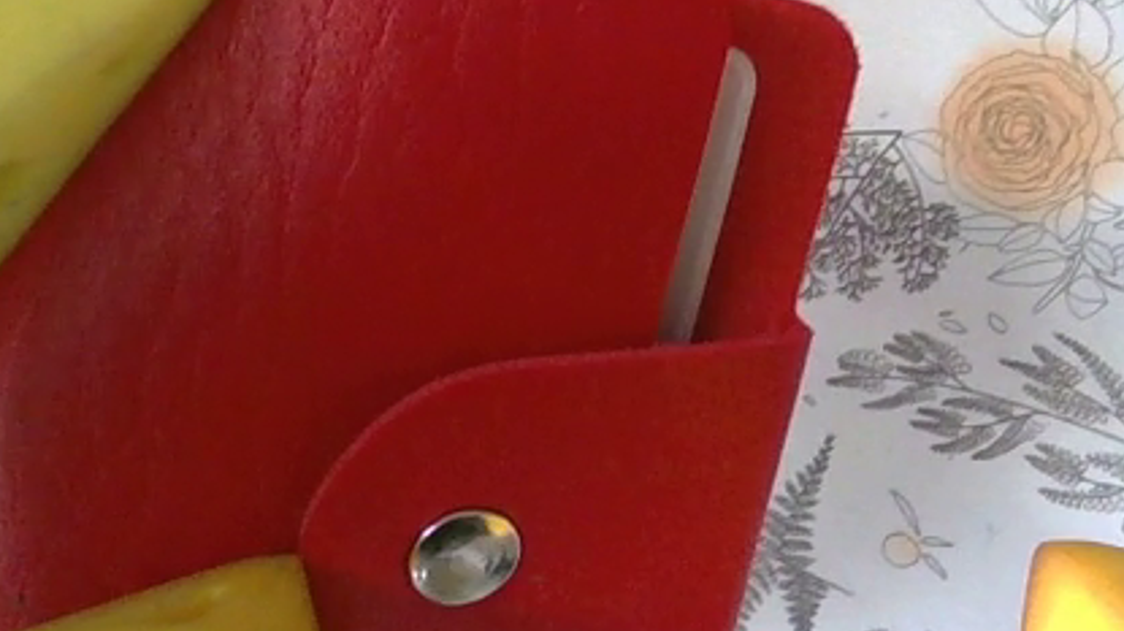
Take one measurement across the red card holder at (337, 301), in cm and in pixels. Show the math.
Actual span ≈ 6.3 cm
Edge pixels: (0, 268), (772, 476)
Span in the image = √((772 - 0)² + (476 - 268)²) = 800 px
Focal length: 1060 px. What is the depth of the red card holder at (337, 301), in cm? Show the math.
Distance from the camera = focal length × actual span / span in the image = 1060 × 6.3 / 800 = 8.3 cm
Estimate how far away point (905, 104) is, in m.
0.266
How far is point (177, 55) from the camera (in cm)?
7.8
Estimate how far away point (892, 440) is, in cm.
25.4
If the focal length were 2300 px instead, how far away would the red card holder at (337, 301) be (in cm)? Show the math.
Distance from the camera = focal length × actual span / span in the image = 2300 × 6.3 / 800 = 18.1 cm
